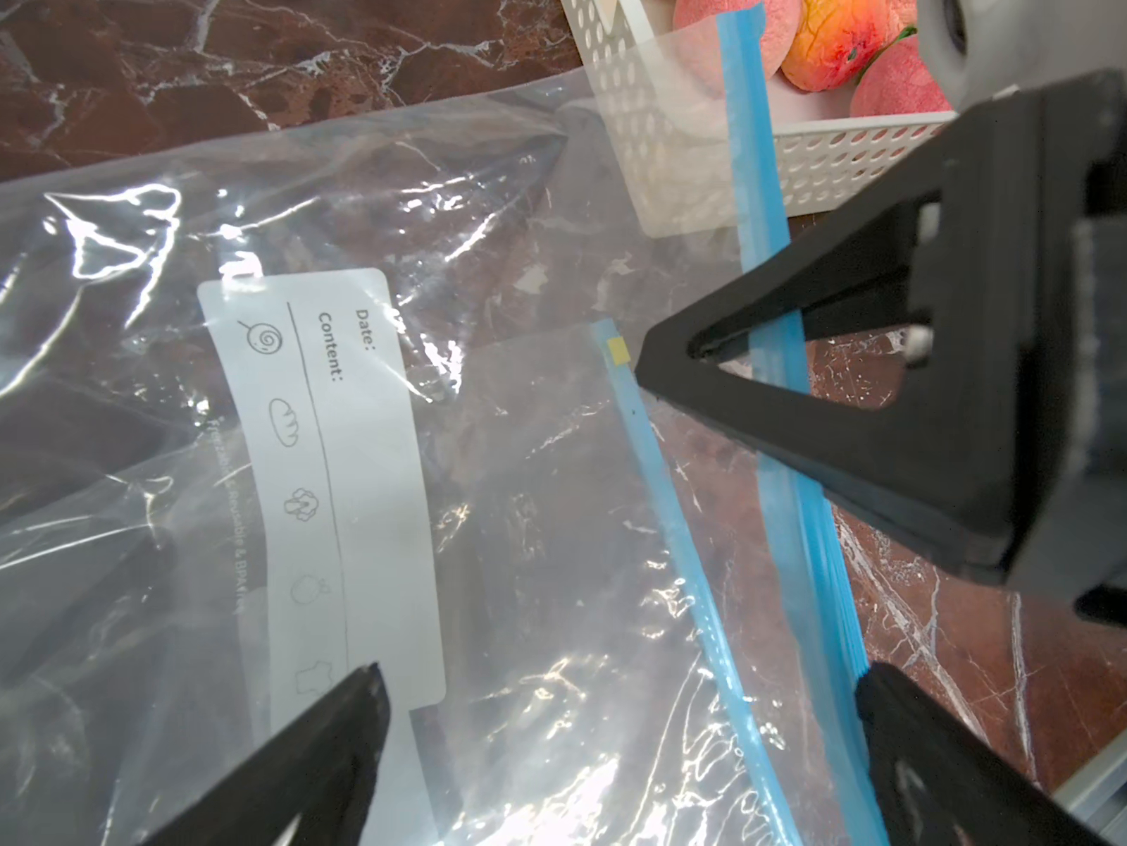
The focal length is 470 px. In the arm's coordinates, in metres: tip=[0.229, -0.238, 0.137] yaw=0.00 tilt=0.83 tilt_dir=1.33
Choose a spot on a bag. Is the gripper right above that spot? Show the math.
Bag: pixel (535, 512)
Spot straight below the gripper: (551, 636)
Gap right in the picture ≈ -0.010 m
Gap up in the picture ≈ 0.051 m
Picture right, in the arm's axes = (cos(yaw), sin(yaw)) = (cos(0.00), sin(0.00)) = (1.000, 0.000)
Picture up, in the arm's axes = (-sin(yaw), cos(yaw)) = (0.000, 1.000)
Move = gap right × picture right + gap up × picture up = -0.010 × (1.000, 0.000) + 0.051 × (0.000, 1.000) = (-0.010, 0.051) m
New position = tip + move = (0.229, -0.238) + (-0.010, 0.051) = (0.219, -0.187) m
Distance to move = √((-0.010)² + 0.051²) = 0.052 m
Lined up (within 0.02 m)? 0.052 ≥ 0.02, so no
